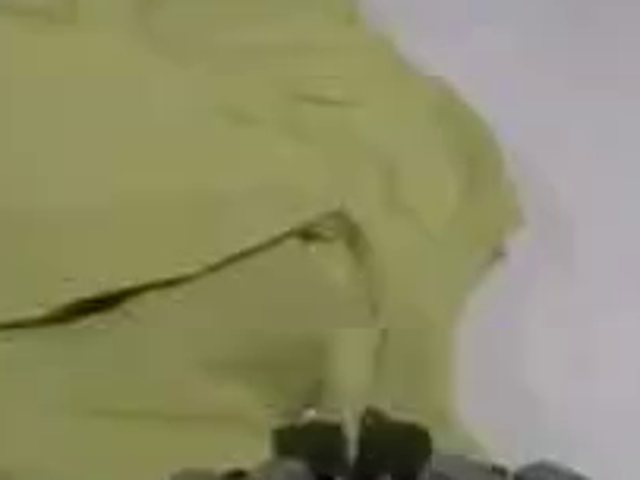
In terms of depth, which comes first from the camera: point <193, 396> or point <603, 326>?
[A] point <603, 326>
[B] point <193, 396>
[B] point <193, 396>
Check if point <111, 345> is closer to camera than point <386, 206>.
[A] Yes
[B] No
[A] Yes
How far into the scene is point <269, 352>, counting from the camera?
[A] 59.0 cm
[B] 29.4 cm
[B] 29.4 cm
What's the distance to point <36, 210> from the camera position?
[A] 17.2 cm
[B] 34.5 cm
[B] 34.5 cm
Camera-to-point <143, 254> range?
[A] 129.5 cm
[B] 16.4 cm
[C] 32.7 cm
[D] 65.1 cm
[C] 32.7 cm
